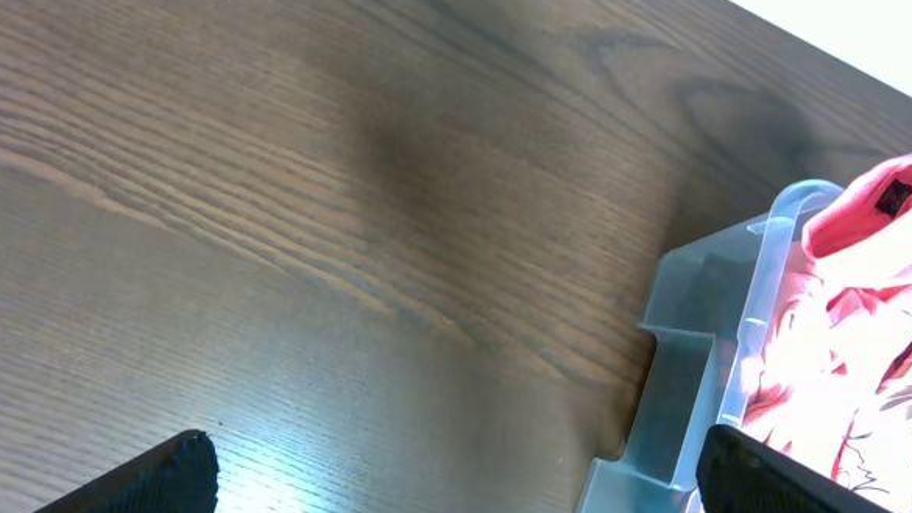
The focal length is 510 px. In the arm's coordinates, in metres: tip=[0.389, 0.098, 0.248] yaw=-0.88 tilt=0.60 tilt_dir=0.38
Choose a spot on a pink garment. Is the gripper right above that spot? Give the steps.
Pink garment: at (859, 287)
Spot straight below the gripper: (363, 366)
Error right in the picture ≈ 0.234 m
Error up in the picture ≈ 0.048 m
Picture right, in the arm's axes = (cos(yaw), sin(yaw)) = (cos(-0.88), sin(-0.88)) = (0.637, -0.771)
Picture up, in the arm's axes = (-sin(yaw), cos(yaw)) = (0.771, 0.637)
Move = error right * picture right + error up * picture up = 0.234 * (0.637, -0.771) + 0.048 * (0.771, 0.637) = (0.186, -0.150) m
Goal = tip + move = (0.389, 0.098) + (0.186, -0.150) = (0.575, -0.052) m
Distance to move = sqrt(0.186^2 + (-0.150)^2) = 0.239 m
Lined up (within 0.02 m)? 0.239 >= 0.02, so no
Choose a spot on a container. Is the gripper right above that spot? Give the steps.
Container: at (717, 279)
Spot straight below the gripper: (363, 366)
Error right in the picture ≈ 0.217 m
Error up in the picture ≈ 0.060 m
Picture right, in the arm's axes = (cos(yaw), sin(yaw)) = (cos(-0.88), sin(-0.88)) = (0.637, -0.771)
Picture up, in the arm's axes = (-sin(yaw), cos(yaw)) = (0.771, 0.637)
Move = error right * picture right + error up * picture up = 0.217 * (0.637, -0.771) + 0.060 * (0.771, 0.637) = (0.184, -0.129) m
Goal = tip + move = (0.389, 0.098) + (0.184, -0.129) = (0.573, -0.031) m
Distance to move = sqrt(0.184^2 + (-0.129)^2) = 0.225 m
Lined up (within 0.02 m)? 0.225 >= 0.02, so no
